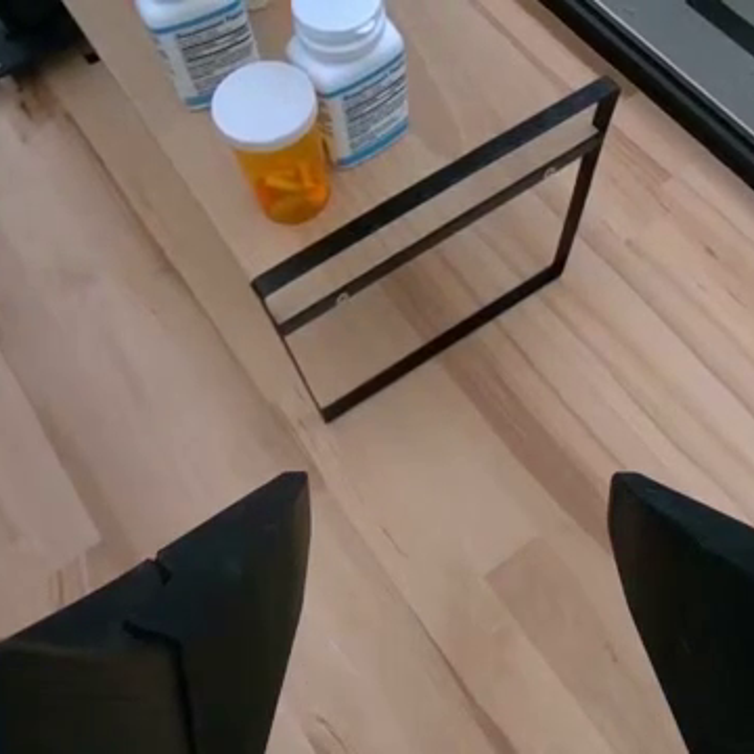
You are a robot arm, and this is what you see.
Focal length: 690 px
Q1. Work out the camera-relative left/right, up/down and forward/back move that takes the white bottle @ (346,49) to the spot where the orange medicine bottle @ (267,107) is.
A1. left by 3 centimeters, down by 3 centimeters, forward by 0 centimeters

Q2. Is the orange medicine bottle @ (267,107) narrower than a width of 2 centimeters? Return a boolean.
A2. false

